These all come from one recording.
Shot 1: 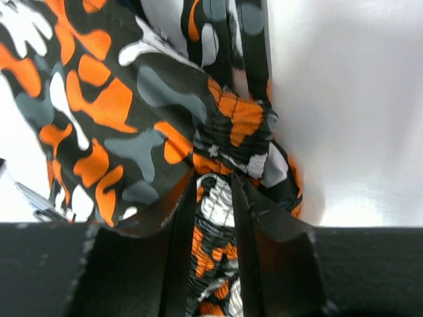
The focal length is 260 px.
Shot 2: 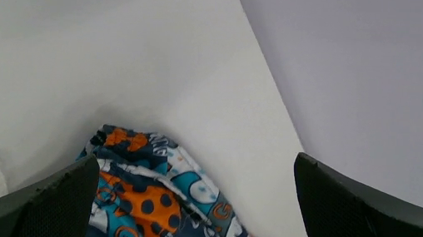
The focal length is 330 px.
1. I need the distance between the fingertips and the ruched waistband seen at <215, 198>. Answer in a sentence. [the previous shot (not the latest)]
The separation between the fingertips and the ruched waistband seen at <215, 198> measures 0.014 meters.
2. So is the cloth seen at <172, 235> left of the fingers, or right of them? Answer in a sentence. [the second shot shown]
The cloth seen at <172, 235> is positioned to the gripper's left.
